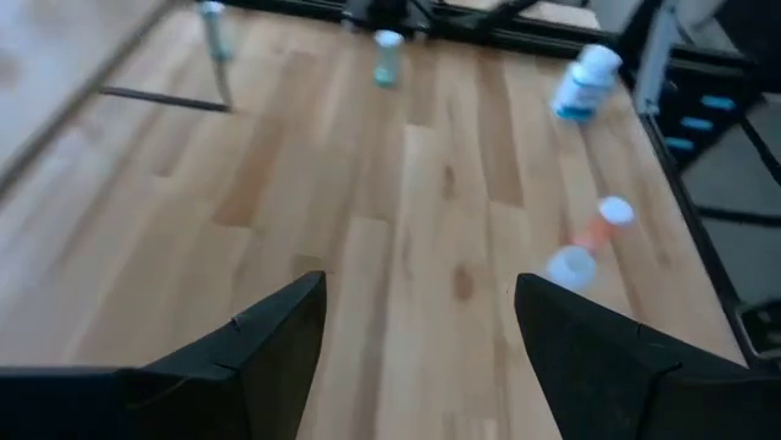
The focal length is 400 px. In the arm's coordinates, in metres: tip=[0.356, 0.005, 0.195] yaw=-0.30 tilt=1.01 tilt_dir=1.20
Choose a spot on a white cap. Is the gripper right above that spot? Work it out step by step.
White cap: pixel (616, 212)
Spot straight below the gripper: (374, 433)
Error right in the image: about 0.202 m
Error up in the image: about 0.166 m
Image right, in the arm's axes = (cos(yaw), sin(yaw)) = (cos(-0.30), sin(-0.30)) = (0.955, -0.296)
Image up, in the arm's axes = (-sin(yaw), cos(yaw)) = (0.296, 0.955)
Move = error right * image right + error up * image up = 0.202 * (0.955, -0.296) + 0.166 * (0.296, 0.955) = (0.242, 0.099) m
Target = tip + move = (0.356, 0.005) + (0.242, 0.099) = (0.598, 0.104) m
Distance to move = sqrt(0.242^2 + 0.099^2) = 0.261 m
Lined up (within 0.02 m)? 0.261 >= 0.02, so no
